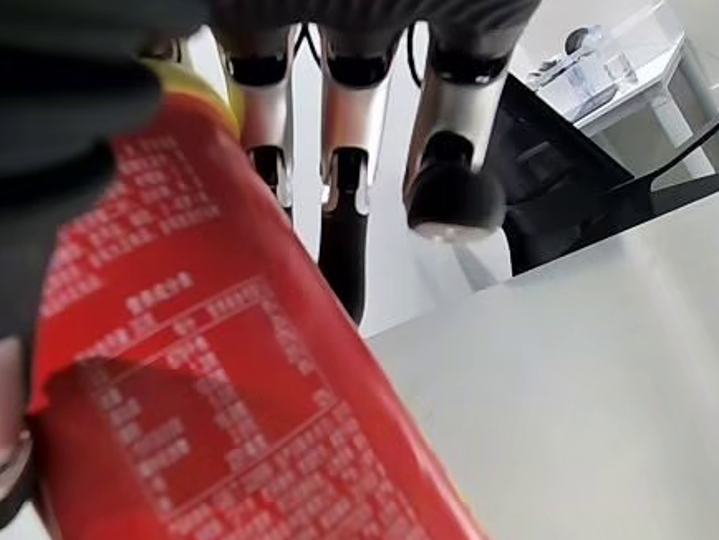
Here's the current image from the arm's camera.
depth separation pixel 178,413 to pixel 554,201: 111.8 cm.
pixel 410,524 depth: 8.1 cm.
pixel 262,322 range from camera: 8.4 cm.
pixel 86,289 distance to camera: 7.7 cm.
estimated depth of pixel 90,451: 7.1 cm.
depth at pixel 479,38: 10.3 cm.
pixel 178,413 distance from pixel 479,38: 8.6 cm.
